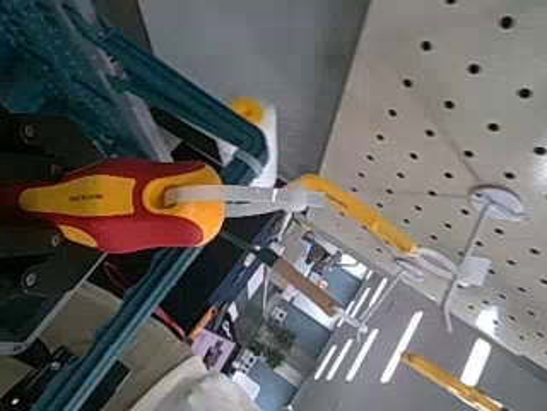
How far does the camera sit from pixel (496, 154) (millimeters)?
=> about 238 mm
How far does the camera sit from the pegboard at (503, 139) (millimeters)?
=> about 227 mm
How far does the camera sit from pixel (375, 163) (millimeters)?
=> about 317 mm
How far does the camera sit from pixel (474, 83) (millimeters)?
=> about 210 mm
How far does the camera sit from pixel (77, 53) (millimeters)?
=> about 226 mm
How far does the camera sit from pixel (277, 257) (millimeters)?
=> about 425 mm
